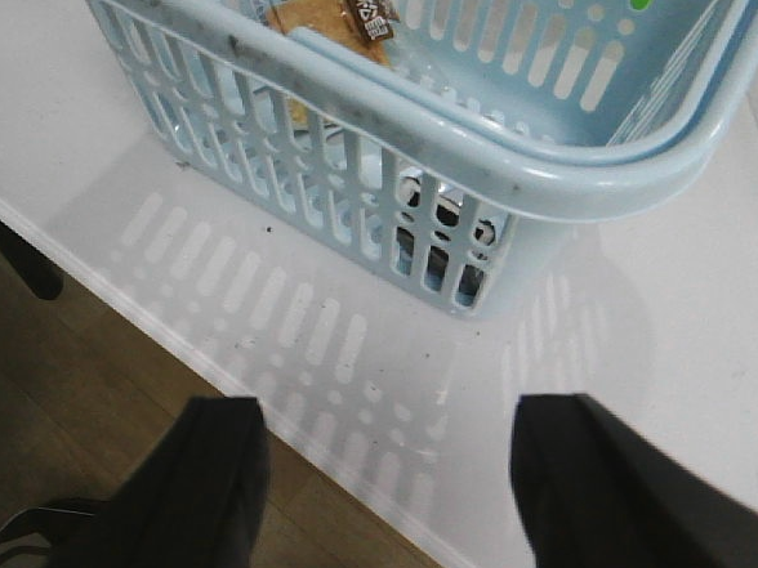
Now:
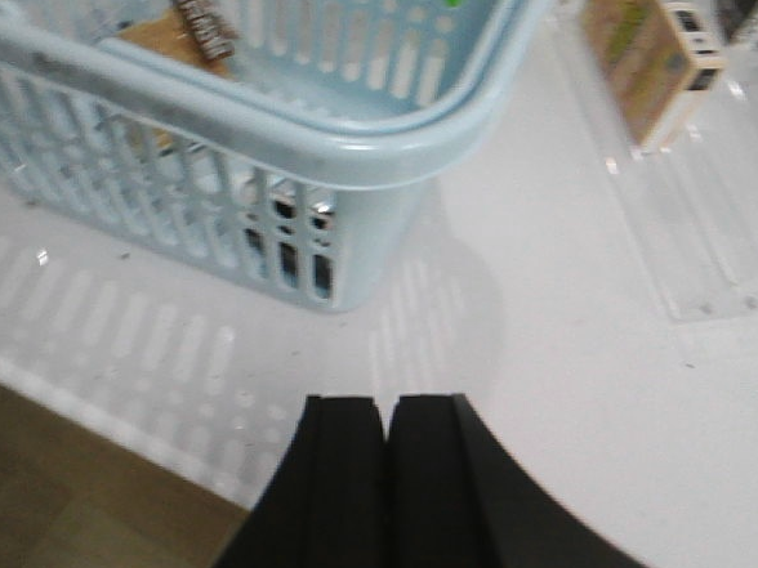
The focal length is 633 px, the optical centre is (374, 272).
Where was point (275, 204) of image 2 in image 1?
[437, 209]
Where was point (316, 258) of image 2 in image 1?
[467, 267]
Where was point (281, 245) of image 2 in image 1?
[432, 248]
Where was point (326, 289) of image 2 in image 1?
[469, 297]
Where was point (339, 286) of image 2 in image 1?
[483, 297]
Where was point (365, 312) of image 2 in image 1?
[499, 321]
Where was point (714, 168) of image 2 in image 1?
out of view
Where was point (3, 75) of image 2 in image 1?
[184, 47]
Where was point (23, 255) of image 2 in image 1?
[174, 215]
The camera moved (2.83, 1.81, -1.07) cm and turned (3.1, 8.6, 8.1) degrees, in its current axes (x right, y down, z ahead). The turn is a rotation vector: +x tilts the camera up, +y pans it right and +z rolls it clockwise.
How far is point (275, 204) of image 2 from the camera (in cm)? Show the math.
Match in image 1: (437, 209)
Lens distortion: small
Without the rotation = (437, 209) rotated by (-3.1, -8.6, -8.1) degrees = (335, 242)
Shift in x = 335 - 275 = 60 px
Pixels from centre = 335 - 374 = -39 px
Depth = (focal length * move right - pixels from centre * move ahead) / shift = (633 * 2.83 - (-39) * (-1.07)) / 60 = (1791.39 - 41.73) / 60 = 1749.66 / 60 = 29.2 cm
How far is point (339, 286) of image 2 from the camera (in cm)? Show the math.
Match in image 1: (483, 297)
Lens distortion: small
Without the rotation = (483, 297) rotated by (-3.1, -8.6, -8.1) degrees = (392, 322)
Shift in x = 392 - 339 = 53 px
Pixels from centre = 392 - 374 = 18 px
Depth = (focal length * move right - pixels from centre * move ahead) / shift = (633 * 2.83 - 18 * (-1.07)) / 53 = (1791.39 - (-19.26)) / 53 = 1810.65 / 53 = 34.2 cm
